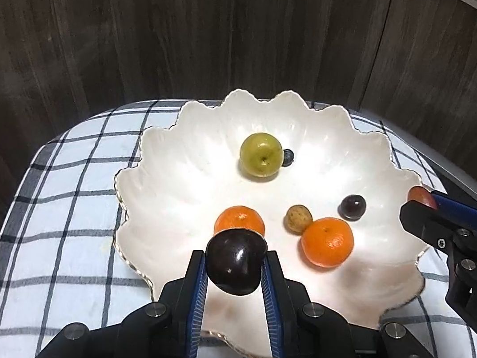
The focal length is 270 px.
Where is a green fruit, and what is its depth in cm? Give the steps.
Location: (260, 155)
Endpoints: (259, 180), (263, 132)
Size in the image = sqrt((263 - 259)^2 + (180 - 132)^2) = 48 px
Real size: about 5.2 cm
Depth = focal length * real size / size in the image = 270 * 5.2 / 48 = 29.2 cm
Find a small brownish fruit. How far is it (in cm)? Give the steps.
Location: (298, 219)
Endpoints: (287, 229), (307, 208)
Size in the image = sqrt((307 - 287)^2 + (229 - 208)^2) = 29 px
Real size: about 2.8 cm
Depth = focal length * real size / size in the image = 270 * 2.8 / 29 = 26.1 cm
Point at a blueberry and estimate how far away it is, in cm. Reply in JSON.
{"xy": [287, 157], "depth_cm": 31.5}
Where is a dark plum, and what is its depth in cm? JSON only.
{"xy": [236, 262], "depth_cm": 10.7}
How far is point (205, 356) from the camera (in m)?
0.188
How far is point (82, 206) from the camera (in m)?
0.273
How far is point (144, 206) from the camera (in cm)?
23.2
